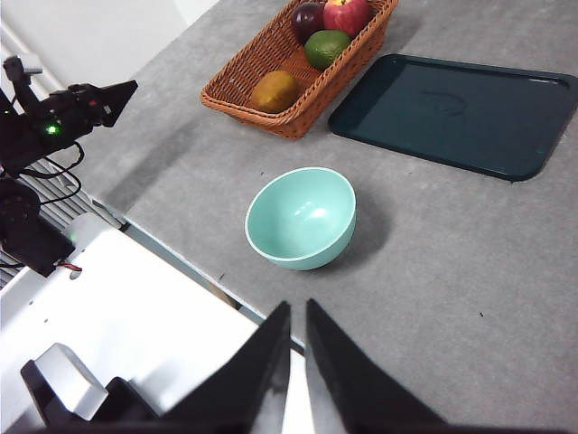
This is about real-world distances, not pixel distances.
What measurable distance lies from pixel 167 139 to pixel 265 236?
0.34m

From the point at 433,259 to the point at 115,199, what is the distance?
1.558 ft

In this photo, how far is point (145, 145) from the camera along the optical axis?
0.69m

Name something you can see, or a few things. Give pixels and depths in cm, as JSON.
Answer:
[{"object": "plate", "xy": [446, 113], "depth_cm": 49.9}, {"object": "bowl", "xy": [303, 218], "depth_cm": 46.2}]

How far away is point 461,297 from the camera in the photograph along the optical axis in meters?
0.37

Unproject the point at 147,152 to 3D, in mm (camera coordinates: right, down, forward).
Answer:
(-245, -105, 674)

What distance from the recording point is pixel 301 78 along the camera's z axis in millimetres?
634

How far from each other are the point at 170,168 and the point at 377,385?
0.60 meters

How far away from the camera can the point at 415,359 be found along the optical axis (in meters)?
0.35

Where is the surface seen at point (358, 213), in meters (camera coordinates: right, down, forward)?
(0.071, -0.002, 0.460)

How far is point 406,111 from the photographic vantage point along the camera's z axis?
524mm

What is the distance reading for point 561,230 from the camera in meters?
0.37

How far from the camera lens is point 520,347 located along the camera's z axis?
32.7 cm

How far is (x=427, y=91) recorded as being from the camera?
0.53 m

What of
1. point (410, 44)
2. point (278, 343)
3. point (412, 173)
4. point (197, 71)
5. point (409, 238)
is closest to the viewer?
point (278, 343)

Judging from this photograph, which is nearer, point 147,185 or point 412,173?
point 412,173

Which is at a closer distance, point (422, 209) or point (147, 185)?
point (422, 209)
